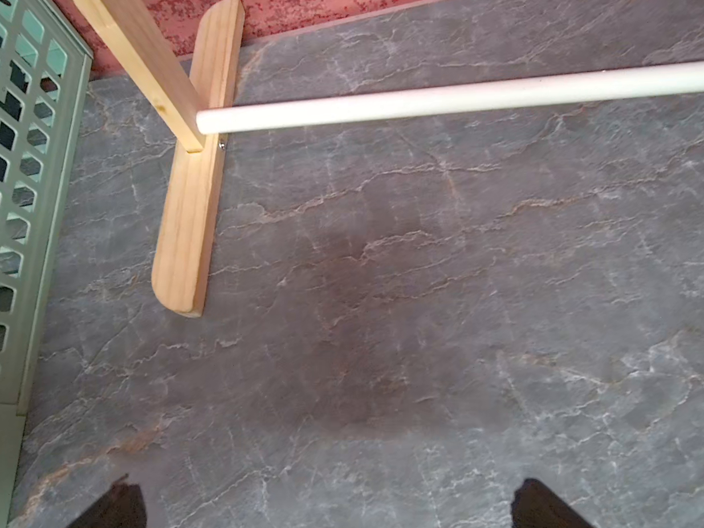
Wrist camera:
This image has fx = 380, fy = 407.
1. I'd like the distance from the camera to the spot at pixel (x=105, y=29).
Approx. 7 inches
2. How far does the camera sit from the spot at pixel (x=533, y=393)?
Approx. 7 inches
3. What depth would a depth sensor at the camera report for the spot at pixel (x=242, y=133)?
Approx. 10 inches
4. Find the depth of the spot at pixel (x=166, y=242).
Approx. 9 inches
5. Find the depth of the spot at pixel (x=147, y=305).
Approx. 9 inches
